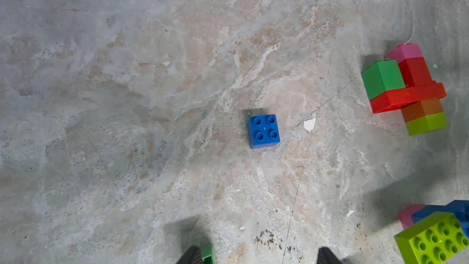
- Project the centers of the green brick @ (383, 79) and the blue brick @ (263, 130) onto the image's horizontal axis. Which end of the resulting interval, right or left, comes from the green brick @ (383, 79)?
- right
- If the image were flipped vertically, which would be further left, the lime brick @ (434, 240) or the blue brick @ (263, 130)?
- the blue brick
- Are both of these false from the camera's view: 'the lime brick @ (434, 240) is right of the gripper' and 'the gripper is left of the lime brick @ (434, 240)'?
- no
